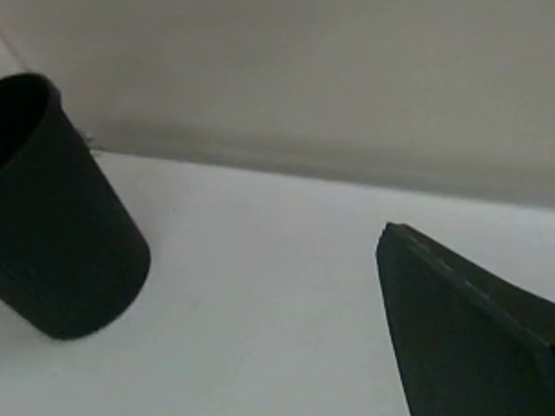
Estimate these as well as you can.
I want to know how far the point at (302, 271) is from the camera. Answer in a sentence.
Looking through the camera, the point at (302, 271) is about 80.5 cm away.
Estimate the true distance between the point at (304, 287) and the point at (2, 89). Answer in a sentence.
The point at (304, 287) and the point at (2, 89) are 44.3 cm apart.
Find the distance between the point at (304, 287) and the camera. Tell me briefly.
The point at (304, 287) is at a depth of 79.1 cm.
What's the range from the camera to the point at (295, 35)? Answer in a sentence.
The image puts the point at (295, 35) at a depth of 78.9 cm.
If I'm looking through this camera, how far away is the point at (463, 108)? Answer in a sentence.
The point at (463, 108) has a depth from the camera of 75.9 cm.
